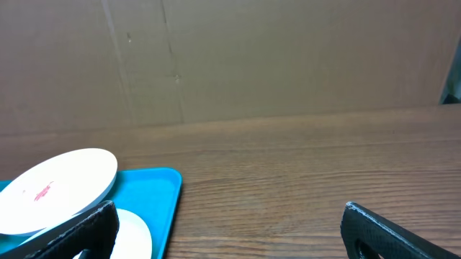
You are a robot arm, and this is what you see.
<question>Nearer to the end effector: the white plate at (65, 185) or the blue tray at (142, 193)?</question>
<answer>the blue tray</answer>
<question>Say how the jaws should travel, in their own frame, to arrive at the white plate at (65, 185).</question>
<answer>left 28.9 cm, then down 19.0 cm, then forward 25.5 cm</answer>
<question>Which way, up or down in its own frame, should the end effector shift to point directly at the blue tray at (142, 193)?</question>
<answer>down</answer>
